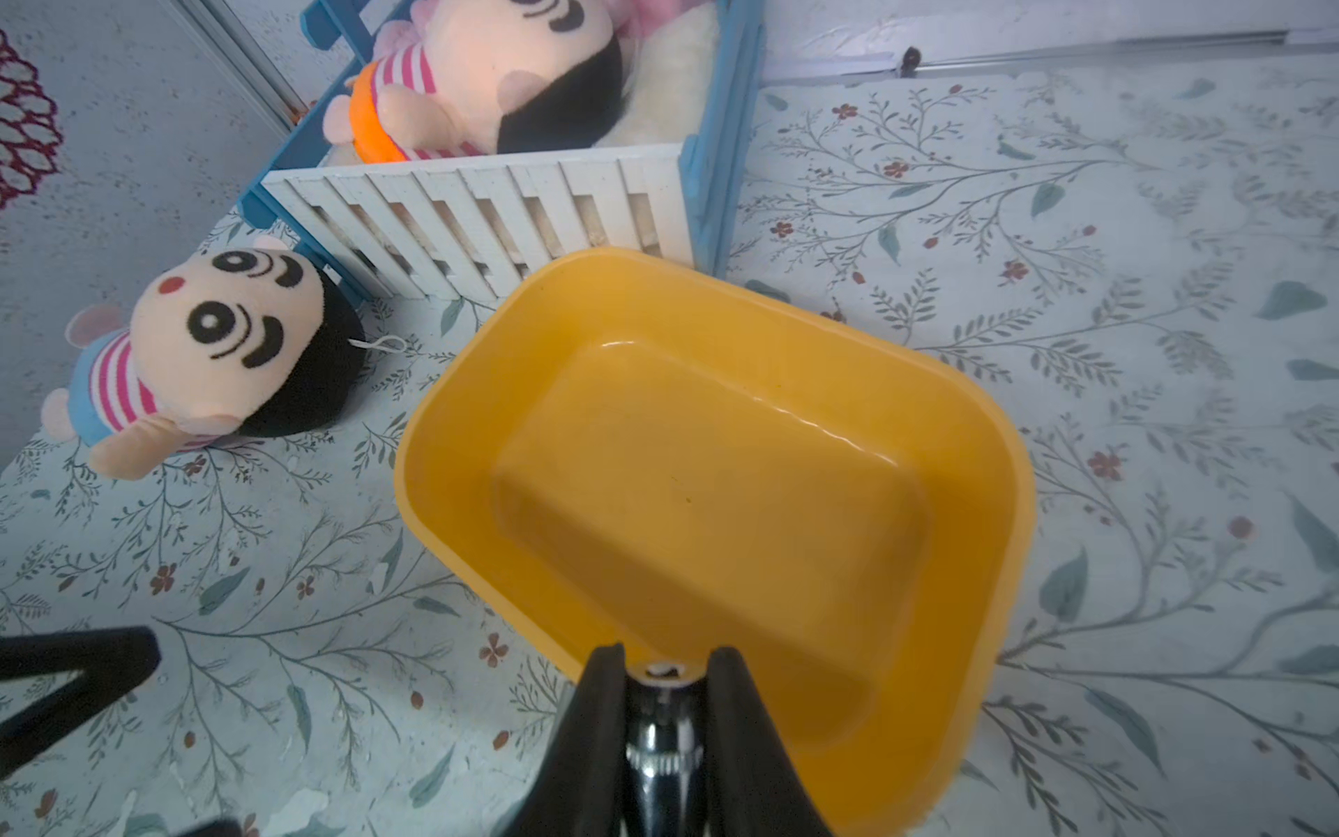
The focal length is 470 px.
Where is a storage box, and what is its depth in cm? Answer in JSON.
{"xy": [710, 492], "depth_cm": 24.5}
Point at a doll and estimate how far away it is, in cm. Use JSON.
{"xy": [492, 79], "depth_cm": 25.3}
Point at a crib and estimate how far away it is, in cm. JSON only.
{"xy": [508, 210], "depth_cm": 26.9}
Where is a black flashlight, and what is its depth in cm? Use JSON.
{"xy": [663, 724], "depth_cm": 7.6}
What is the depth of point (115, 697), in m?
0.159
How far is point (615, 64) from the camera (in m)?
0.282
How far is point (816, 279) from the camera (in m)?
0.300
